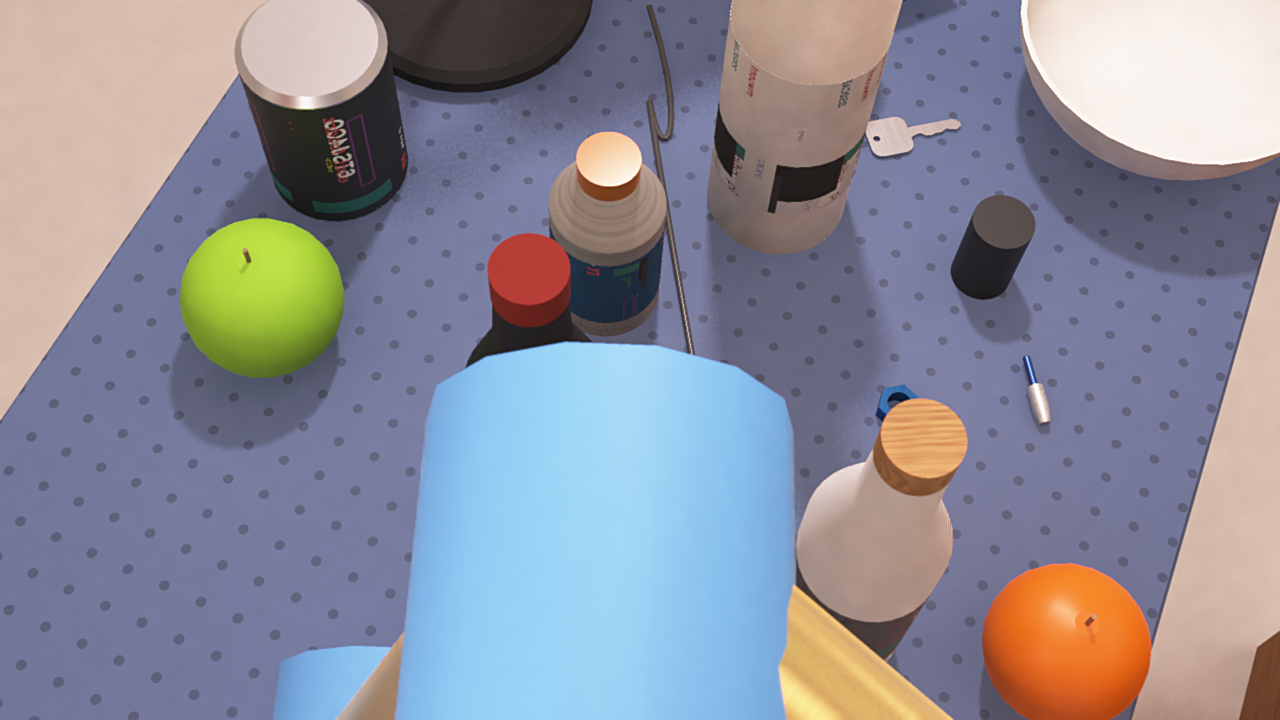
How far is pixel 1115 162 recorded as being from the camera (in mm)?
824

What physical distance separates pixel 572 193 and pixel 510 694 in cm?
43.6

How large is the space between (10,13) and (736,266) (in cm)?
155.1

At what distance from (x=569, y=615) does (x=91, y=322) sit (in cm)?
55.6

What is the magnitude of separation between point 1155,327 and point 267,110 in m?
0.471

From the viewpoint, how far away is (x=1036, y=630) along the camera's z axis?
2.231ft

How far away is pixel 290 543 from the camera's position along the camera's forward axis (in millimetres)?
753

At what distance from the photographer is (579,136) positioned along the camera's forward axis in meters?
0.866

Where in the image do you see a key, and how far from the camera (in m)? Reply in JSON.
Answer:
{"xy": [901, 135], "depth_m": 0.870}

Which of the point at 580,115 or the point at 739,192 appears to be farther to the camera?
the point at 580,115

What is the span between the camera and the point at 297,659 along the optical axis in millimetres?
589

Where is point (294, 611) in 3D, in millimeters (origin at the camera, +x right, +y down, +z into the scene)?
(-164, 120, 738)

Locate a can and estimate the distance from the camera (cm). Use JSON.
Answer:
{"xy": [324, 105], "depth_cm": 74.1}

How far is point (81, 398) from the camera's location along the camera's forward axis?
0.784 metres

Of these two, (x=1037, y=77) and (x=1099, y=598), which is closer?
(x=1099, y=598)

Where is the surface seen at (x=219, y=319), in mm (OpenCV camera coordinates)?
(-200, -19, 737)

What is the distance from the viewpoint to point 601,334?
31.83 inches

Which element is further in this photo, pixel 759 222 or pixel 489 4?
pixel 489 4

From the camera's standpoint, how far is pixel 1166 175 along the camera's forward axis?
0.816m
